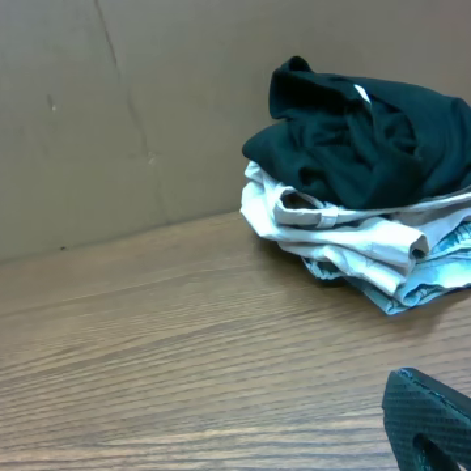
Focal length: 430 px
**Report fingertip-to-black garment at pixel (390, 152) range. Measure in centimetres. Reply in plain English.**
Distance is 31.0 centimetres.

